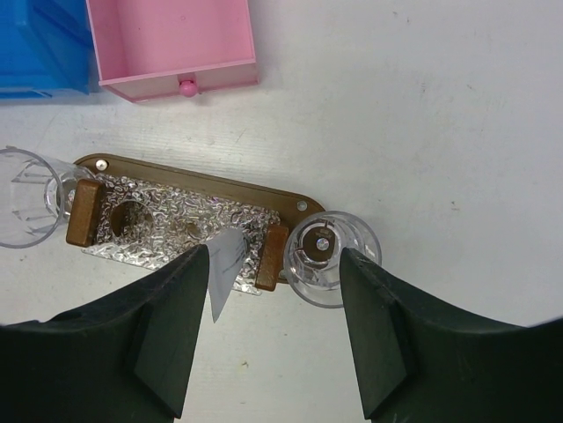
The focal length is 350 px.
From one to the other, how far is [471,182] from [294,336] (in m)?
0.277

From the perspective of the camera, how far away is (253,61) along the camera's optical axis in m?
0.320

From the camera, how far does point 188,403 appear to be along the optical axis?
1.378 ft

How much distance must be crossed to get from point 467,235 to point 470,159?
8.9 centimetres

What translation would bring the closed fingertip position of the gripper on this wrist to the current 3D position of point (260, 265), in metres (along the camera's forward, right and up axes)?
(0.153, -0.013, -0.030)

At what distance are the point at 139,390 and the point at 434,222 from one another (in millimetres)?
395

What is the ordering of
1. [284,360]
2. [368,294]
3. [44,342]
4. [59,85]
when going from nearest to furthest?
[44,342] < [368,294] < [59,85] < [284,360]

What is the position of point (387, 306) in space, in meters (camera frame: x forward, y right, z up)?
(0.085, 0.027, -0.024)

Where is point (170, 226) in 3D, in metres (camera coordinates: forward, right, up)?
(0.311, -0.098, -0.015)

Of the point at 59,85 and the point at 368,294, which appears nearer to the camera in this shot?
the point at 368,294

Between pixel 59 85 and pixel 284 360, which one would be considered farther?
pixel 284 360

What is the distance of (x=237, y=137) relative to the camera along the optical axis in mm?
398

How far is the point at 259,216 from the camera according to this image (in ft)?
1.017

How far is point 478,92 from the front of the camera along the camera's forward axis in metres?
0.398

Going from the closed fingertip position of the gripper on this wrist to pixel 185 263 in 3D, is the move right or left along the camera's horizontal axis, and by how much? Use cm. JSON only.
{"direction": "left", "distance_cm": 2.9}

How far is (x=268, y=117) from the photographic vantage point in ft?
1.303

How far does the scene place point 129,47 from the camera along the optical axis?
1.258ft

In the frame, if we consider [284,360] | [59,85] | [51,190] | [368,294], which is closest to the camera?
[368,294]

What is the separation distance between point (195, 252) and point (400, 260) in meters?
0.331

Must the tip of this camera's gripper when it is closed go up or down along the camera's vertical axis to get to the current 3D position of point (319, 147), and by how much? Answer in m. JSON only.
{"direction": "up", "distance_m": 0.091}

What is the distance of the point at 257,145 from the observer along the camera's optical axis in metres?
0.399

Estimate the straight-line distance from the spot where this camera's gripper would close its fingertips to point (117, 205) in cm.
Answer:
21.3

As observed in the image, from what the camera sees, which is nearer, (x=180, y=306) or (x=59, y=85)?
(x=180, y=306)

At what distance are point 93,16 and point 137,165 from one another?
0.475 ft

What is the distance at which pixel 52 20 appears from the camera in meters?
0.307

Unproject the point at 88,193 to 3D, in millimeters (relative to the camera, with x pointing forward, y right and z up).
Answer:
(297, -165, 14)

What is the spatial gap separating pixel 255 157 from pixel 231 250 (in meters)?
0.167
